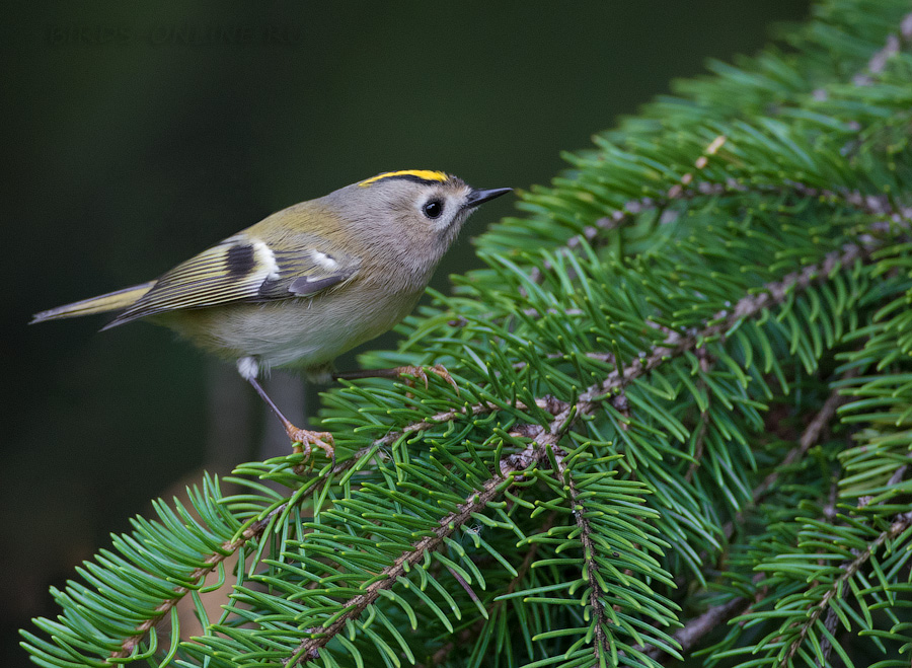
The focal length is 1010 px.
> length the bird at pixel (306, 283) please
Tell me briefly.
Estimated 8.6 cm.
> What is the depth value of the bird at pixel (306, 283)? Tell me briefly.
16.7 cm, roughly.
